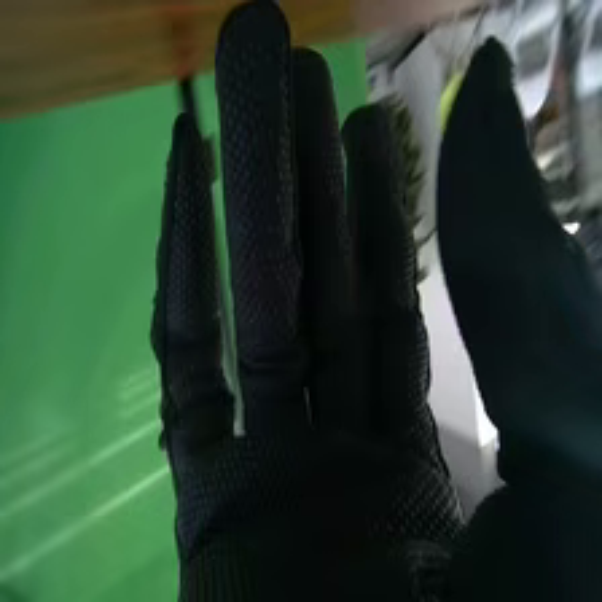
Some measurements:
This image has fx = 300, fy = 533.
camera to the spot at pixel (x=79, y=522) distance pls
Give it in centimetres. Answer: Along the camera's viewing axis, the spot at pixel (x=79, y=522) is 100.5 centimetres out.
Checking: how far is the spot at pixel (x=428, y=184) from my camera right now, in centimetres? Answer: In this image, the depth of the spot at pixel (x=428, y=184) is roughly 270.9 centimetres.
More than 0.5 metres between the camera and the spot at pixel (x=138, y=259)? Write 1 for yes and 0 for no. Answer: 1
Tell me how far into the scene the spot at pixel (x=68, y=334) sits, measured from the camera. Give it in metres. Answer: Seen from the camera, the spot at pixel (x=68, y=334) lies at a depth of 0.982 metres.
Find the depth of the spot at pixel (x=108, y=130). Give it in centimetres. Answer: From where the picture was taken, the spot at pixel (x=108, y=130) is about 102.1 centimetres away.
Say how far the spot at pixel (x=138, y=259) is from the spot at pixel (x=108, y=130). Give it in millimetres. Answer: The segment joining the spot at pixel (x=138, y=259) and the spot at pixel (x=108, y=130) has a length of 261 millimetres.
